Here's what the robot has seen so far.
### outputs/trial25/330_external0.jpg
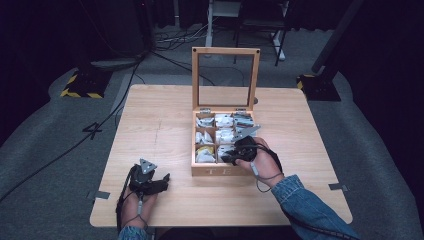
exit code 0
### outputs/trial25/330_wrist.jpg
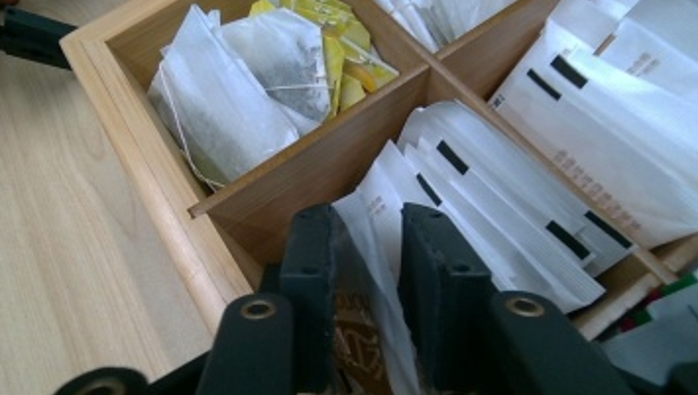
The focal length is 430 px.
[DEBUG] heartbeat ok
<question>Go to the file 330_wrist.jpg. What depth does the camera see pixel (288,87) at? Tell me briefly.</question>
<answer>I'd estimate 12.6 cm.</answer>
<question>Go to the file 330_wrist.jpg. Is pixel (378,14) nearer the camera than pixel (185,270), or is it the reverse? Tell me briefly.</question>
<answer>Pixel (185,270).</answer>
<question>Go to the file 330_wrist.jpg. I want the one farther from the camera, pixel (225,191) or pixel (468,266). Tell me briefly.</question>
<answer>Pixel (225,191) is the farther one.</answer>
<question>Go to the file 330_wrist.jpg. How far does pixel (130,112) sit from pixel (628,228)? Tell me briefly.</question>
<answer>About 12.4 cm apart.</answer>
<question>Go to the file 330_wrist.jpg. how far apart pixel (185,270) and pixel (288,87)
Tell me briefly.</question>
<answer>approx 6.1 cm</answer>
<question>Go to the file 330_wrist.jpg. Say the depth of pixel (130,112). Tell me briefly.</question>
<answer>That's 11.3 cm.</answer>
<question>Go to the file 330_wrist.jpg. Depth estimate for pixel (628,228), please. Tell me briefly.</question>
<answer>Estimated at 9.4 cm.</answer>
